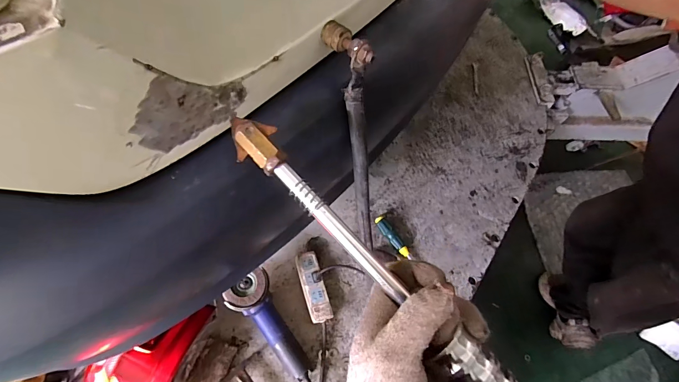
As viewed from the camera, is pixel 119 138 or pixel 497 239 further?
pixel 497 239

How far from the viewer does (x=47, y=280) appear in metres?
0.279

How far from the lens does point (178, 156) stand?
0.306 metres

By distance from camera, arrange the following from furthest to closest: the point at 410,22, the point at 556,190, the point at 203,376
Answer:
the point at 556,190
the point at 203,376
the point at 410,22

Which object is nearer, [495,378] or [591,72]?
[495,378]

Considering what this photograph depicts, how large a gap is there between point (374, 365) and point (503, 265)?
4.649 ft

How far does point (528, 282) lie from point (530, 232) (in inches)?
8.62

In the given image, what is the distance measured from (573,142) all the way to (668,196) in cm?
81.5

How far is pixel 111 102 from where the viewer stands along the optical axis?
0.224 m

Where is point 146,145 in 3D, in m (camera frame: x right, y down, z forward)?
(-0.153, -0.036, 0.274)

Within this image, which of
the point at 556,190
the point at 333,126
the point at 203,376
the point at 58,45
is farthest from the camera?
the point at 556,190

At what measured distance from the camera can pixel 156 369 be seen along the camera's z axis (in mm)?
695

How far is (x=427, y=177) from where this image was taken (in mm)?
1043

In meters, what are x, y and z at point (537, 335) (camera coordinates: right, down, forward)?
(0.779, 0.568, 1.358)

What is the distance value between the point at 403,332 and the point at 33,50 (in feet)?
0.867

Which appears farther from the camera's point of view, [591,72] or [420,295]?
[591,72]

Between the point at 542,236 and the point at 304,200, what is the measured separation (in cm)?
155.7

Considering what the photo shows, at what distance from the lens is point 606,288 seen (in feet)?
3.327

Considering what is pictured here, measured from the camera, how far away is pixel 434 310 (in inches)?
9.40

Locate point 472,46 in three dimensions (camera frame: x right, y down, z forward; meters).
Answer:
(0.518, -0.561, 1.342)

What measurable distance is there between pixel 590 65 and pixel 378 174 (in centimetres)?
92.9

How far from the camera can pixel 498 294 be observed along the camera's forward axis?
142.5cm

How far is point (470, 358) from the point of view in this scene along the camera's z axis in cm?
26.6
